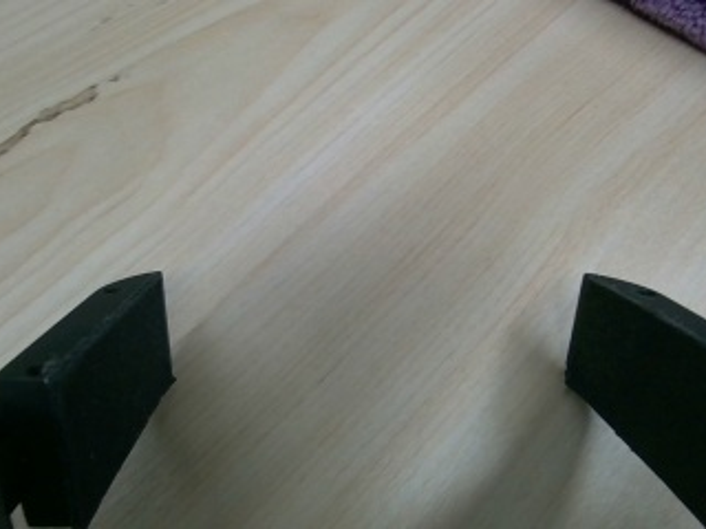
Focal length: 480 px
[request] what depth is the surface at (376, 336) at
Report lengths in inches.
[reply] 4.2
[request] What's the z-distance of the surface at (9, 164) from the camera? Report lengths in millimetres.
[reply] 121
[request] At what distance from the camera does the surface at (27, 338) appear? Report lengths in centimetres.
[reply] 10.3
